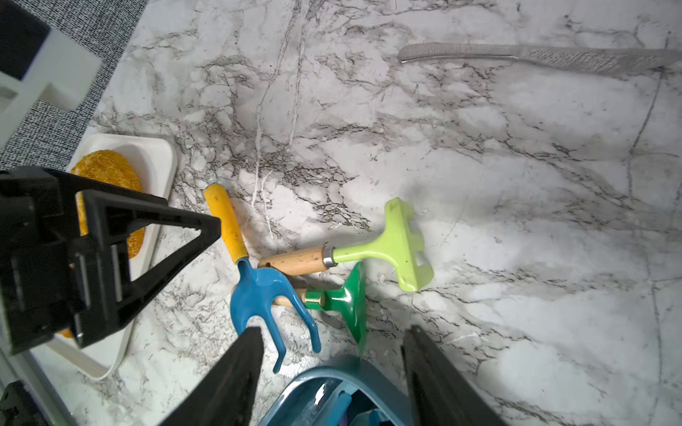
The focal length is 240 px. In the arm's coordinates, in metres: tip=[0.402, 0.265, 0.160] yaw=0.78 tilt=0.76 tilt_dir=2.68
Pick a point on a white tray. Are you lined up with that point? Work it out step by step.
White tray: at (150, 153)
Spot straight below the gripper: (377, 300)
Offset right in the image ≈ -0.340 m
Offset up in the image ≈ 0.186 m
Image right, in the arm's axes = (cos(yaw), sin(yaw)) = (cos(0.78), sin(0.78)) = (0.711, 0.703)
Image up, in the arm's axes = (-sin(yaw), cos(yaw)) = (-0.703, 0.711)
Move = offset right · image right + offset up · image up = -0.340 · (0.711, 0.703) + 0.186 · (-0.703, 0.711) = (-0.372, -0.107) m
Target = tip + move = (0.402, 0.265) + (-0.372, -0.107) = (0.030, 0.158) m
Length of the move = √((-0.372)² + (-0.107)²) = 0.387 m
Lined up (within 0.02 m)? 0.387 ≥ 0.02, so no
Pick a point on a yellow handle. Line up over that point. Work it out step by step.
Yellow handle: at (216, 197)
Spot straight below the gripper: (377, 300)
Offset right in the image ≈ -0.183 m
Offset up in the image ≈ 0.104 m
Image right, in the arm's axes = (cos(yaw), sin(yaw)) = (cos(0.78), sin(0.78)) = (0.711, 0.703)
Image up, in the arm's axes = (-sin(yaw), cos(yaw)) = (-0.703, 0.711)
Move = offset right · image right + offset up · image up = -0.183 · (0.711, 0.703) + 0.104 · (-0.703, 0.711) = (-0.203, -0.055) m
Target = tip + move = (0.402, 0.265) + (-0.203, -0.055) = (0.199, 0.210) m
Length of the move = √((-0.203)² + (-0.055)²) = 0.210 m
Lined up to begin with (within 0.02 m)? 0.210 ≥ 0.02, so no
